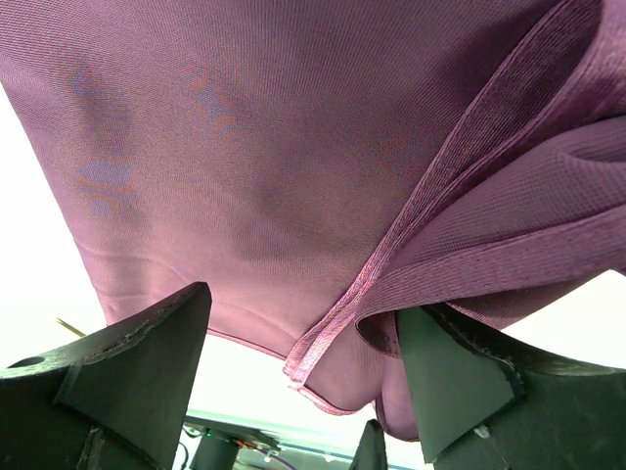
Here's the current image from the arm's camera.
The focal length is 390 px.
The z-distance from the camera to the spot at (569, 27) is 3 inches.
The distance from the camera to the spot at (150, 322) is 4 inches.
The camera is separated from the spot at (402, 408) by 8 inches.
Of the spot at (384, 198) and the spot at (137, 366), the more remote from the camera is the spot at (384, 198).
